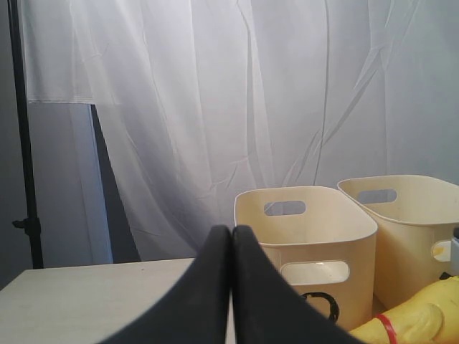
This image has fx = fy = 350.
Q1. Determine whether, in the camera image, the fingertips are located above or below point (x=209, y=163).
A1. below

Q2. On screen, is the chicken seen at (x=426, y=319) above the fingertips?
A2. no

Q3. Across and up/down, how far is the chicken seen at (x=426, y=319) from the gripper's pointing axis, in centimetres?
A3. right 20.9 centimetres / down 22.5 centimetres

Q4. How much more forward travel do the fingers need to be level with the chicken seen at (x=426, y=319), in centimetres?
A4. 19.4 centimetres

